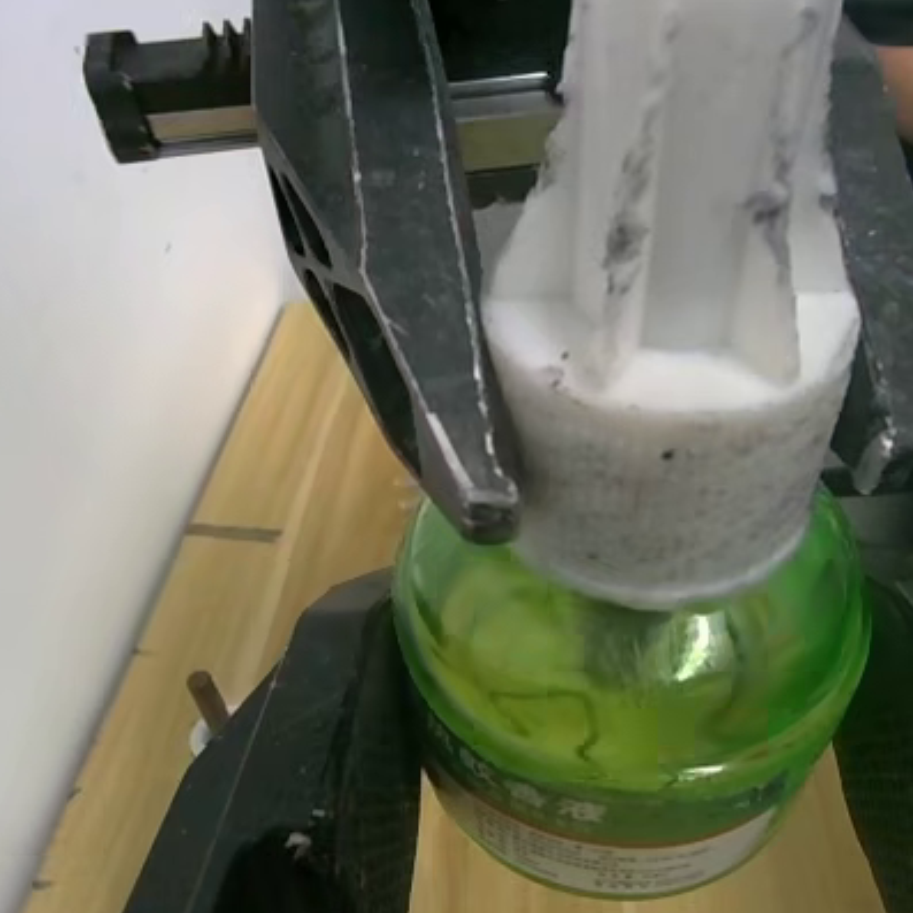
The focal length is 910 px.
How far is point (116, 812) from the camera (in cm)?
33.0
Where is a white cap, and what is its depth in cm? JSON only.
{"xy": [672, 316], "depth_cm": 5.6}
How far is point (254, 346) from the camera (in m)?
0.53
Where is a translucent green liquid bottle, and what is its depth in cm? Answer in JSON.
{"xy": [617, 748], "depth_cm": 6.8}
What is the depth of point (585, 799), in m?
0.07
